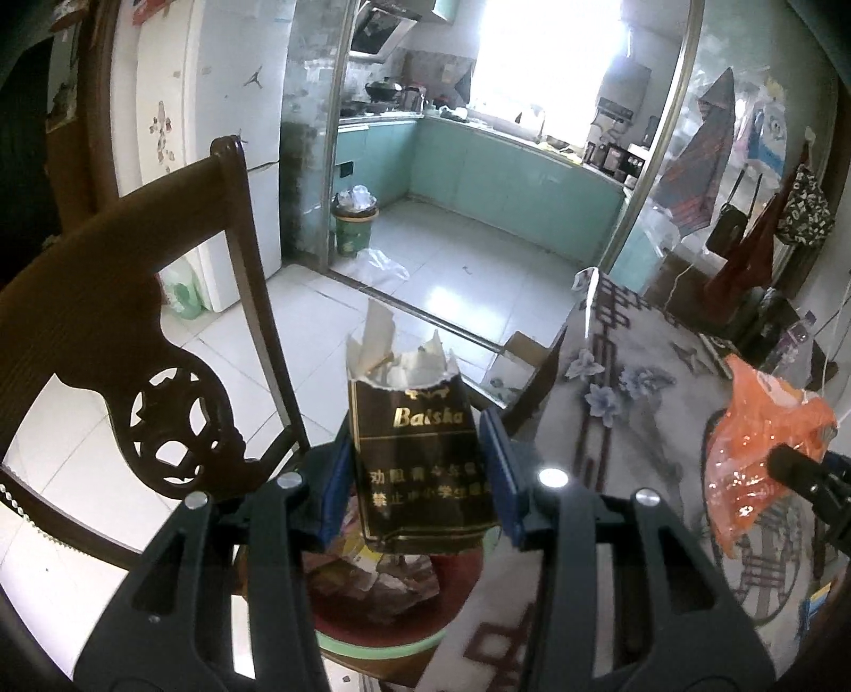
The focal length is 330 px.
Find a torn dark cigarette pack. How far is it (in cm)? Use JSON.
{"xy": [420, 453], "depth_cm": 9.8}
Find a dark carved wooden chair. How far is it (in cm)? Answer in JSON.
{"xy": [160, 373], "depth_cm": 25.3}
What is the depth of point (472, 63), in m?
2.17
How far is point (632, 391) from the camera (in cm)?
39.1
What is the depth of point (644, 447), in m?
0.32
